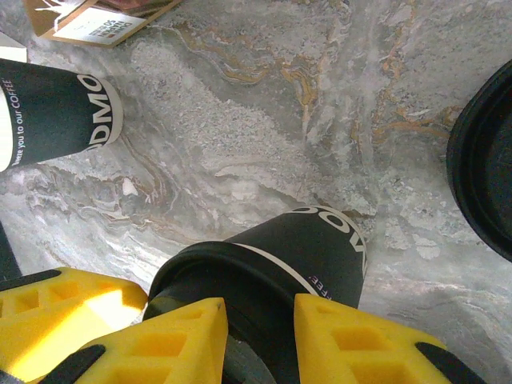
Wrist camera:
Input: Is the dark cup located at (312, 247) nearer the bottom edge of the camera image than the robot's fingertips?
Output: No.
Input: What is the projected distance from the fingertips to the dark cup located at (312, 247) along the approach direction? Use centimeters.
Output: 4.1 centimeters ahead.
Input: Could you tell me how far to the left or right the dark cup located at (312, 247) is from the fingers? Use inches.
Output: Roughly 0.9 inches to the right.
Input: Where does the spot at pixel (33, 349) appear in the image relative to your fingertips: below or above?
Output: The spot at pixel (33, 349) appears below the fingertips in the image.
